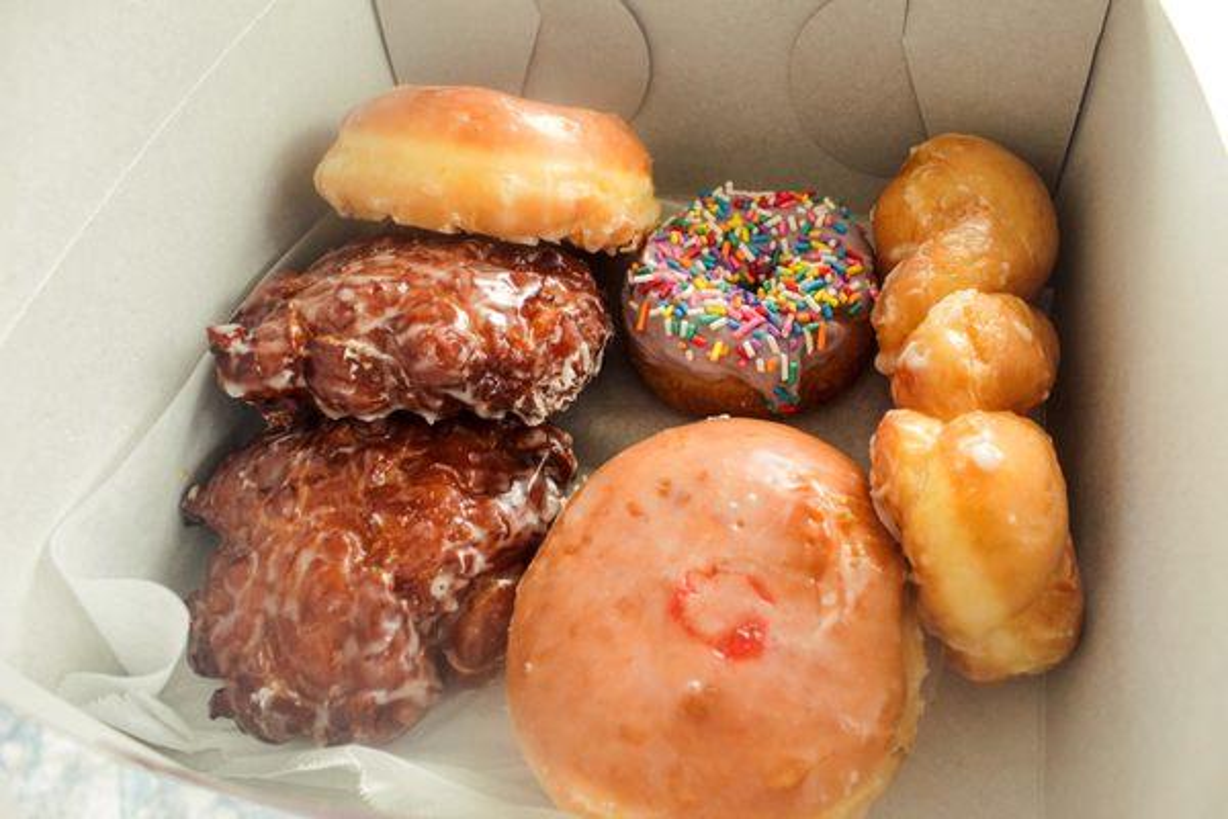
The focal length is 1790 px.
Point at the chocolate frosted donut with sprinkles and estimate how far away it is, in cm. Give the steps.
Position in the image: (752, 304)
Endpoints: (629, 345), (872, 261)
Size in the image = sqrt((872 - 629)**2 + (345 - 261)**2) = 257 px
Real size ~ 8.0 cm
Depth = focal length * real size / size in the image = 1790 * 8.0 / 257 = 55.7 cm
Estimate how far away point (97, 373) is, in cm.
51.1
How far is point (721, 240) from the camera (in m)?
0.57
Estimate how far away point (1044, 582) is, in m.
0.47
